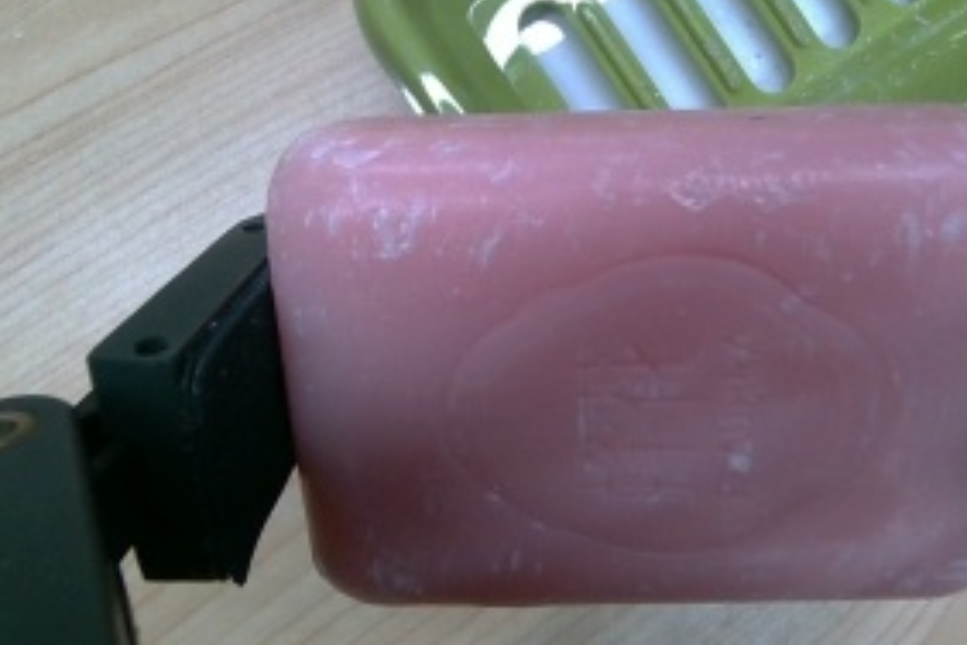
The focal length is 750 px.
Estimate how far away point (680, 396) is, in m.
0.073
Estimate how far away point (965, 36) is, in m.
0.148
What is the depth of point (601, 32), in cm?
15.0
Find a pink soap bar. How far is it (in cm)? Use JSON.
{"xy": [666, 327], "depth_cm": 7.1}
